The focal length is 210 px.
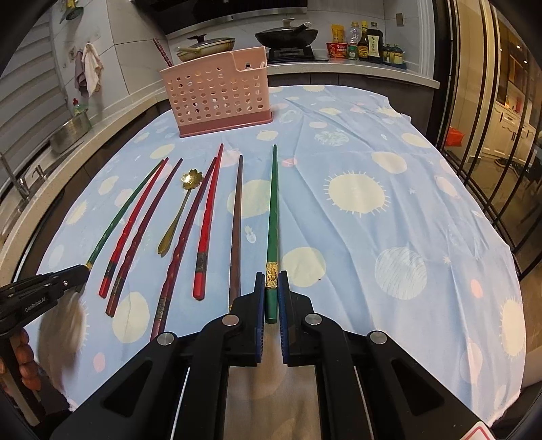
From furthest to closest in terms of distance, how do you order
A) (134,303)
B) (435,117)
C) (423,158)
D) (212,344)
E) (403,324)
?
(435,117)
(423,158)
(134,303)
(403,324)
(212,344)

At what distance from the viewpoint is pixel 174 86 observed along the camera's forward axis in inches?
10.90

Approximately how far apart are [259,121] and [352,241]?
285mm

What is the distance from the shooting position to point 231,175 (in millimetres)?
241

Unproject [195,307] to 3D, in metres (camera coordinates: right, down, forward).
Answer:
(-0.056, 0.058, 0.139)

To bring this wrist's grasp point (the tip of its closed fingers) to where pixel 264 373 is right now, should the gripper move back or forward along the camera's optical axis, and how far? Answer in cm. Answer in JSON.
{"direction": "back", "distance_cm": 2.3}

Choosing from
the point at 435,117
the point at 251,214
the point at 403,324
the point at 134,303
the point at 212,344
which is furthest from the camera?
the point at 435,117

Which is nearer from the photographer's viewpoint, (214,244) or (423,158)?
(214,244)

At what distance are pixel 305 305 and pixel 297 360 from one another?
0.099 feet

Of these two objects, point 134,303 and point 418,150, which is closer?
point 134,303

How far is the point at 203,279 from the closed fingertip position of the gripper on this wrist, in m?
0.058

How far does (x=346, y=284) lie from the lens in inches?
5.46

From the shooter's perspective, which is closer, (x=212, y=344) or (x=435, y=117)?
(x=212, y=344)

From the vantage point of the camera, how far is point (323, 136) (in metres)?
0.284

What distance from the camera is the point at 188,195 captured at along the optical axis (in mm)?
227

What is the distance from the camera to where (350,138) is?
27.7cm

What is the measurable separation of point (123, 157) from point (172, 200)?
27.3 cm

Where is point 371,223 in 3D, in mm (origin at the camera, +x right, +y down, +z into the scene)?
(88, -3, 172)

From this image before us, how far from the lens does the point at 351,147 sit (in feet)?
0.847

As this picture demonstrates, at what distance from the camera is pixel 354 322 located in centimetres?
12.0

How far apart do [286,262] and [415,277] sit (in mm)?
104

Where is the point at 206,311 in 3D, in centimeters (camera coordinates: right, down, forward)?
(-4.7, 6.0, 13.7)

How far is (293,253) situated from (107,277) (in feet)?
0.604

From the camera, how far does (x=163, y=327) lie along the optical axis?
5.05 inches

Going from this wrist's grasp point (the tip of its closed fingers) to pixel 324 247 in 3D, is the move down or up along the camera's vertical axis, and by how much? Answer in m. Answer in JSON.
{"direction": "up", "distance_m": 0.021}

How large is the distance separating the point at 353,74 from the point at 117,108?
109.3cm

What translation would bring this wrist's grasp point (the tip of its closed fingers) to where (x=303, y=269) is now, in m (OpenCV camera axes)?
(0.022, -0.006, 0.023)
